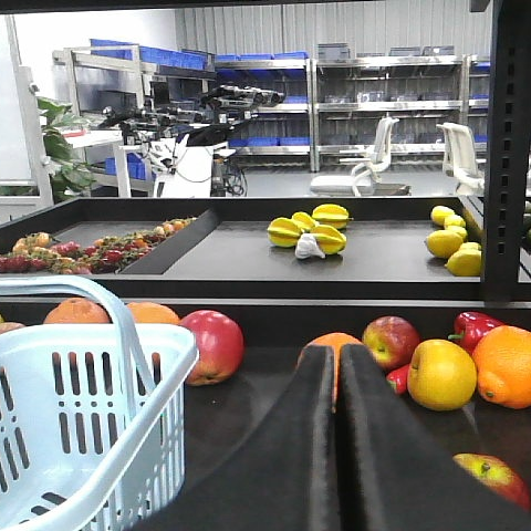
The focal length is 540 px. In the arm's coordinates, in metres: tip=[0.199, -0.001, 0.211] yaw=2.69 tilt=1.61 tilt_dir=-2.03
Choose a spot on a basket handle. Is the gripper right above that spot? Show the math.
Basket handle: at (73, 284)
Going straight down, the gripper lands: below the picture
Error right in the picture ~ -0.185 m
Error up in the picture ~ 0.247 m
Picture right, in the arm's axes = (cos(yaw), sin(yaw)) = (cos(2.69), sin(2.69)) = (-0.900, 0.436)
Picture up, in the arm's axes = (-sin(yaw), cos(yaw)) = (-0.436, -0.900)
Move = error right * picture right + error up * picture up = -0.185 * (-0.900, 0.436) + 0.247 * (-0.436, -0.900) = (0.059, -0.303) m
Target = tip + move = (0.199, -0.001) + (0.059, -0.303) = (0.258, -0.304) m
Distance to move = sqrt(0.059**2 + (-0.303)**2) = 0.309 m
Lined up (within 0.02 m)? 0.309 >= 0.02, so no
